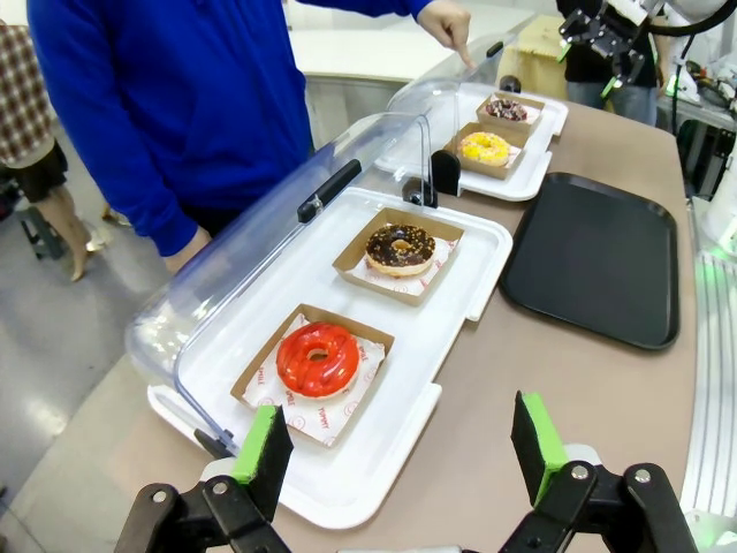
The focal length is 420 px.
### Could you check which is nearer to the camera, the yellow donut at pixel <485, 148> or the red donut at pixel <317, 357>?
The red donut, it seems.

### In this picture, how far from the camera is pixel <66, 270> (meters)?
Around 2.229 m.

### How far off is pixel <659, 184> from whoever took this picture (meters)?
Close to 0.670 m.

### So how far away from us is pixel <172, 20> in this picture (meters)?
Looks like 0.461 m.

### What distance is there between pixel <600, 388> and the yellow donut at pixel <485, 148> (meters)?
0.488 m or so.

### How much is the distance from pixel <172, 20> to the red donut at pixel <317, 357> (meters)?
Around 0.504 m.

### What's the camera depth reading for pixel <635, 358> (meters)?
Somewhere near 0.436 m.

